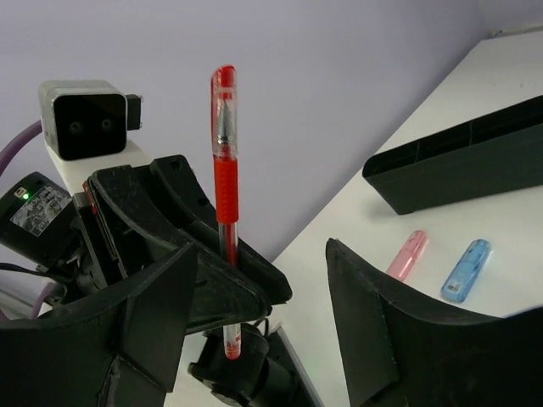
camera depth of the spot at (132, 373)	3.2 inches
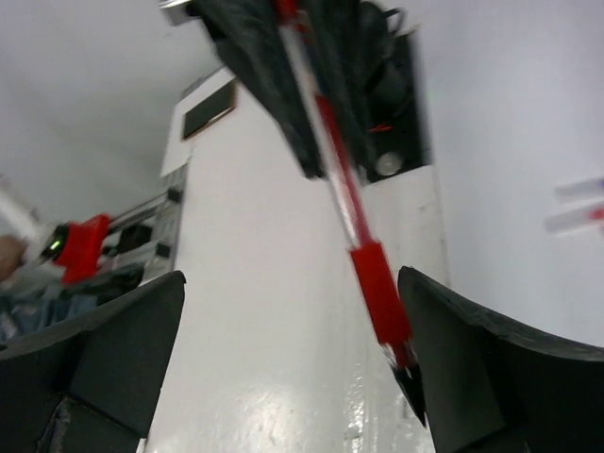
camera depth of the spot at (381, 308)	4.2 inches
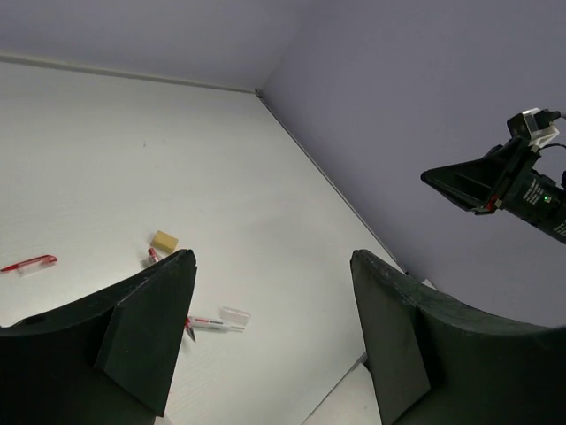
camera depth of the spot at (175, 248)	19.9 inches
